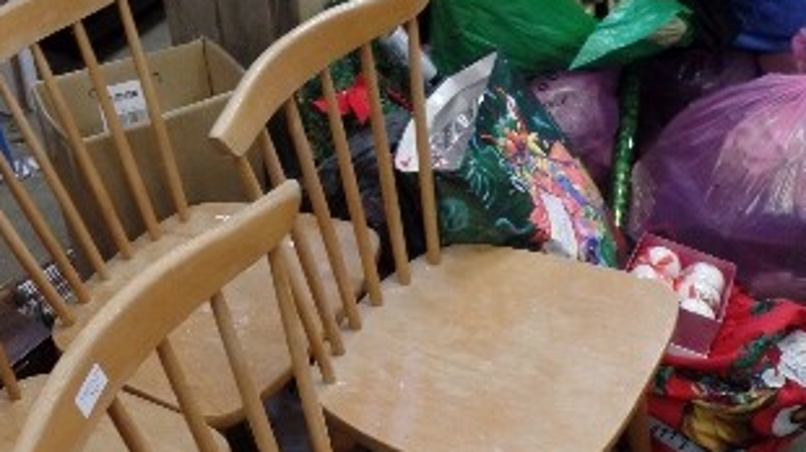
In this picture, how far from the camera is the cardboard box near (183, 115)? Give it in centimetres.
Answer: 197.8
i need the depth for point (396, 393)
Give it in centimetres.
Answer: 161.3
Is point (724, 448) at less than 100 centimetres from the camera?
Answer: no
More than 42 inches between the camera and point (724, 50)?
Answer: yes
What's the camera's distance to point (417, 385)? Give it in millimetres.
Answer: 1617
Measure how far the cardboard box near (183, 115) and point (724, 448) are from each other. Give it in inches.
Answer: 37.3
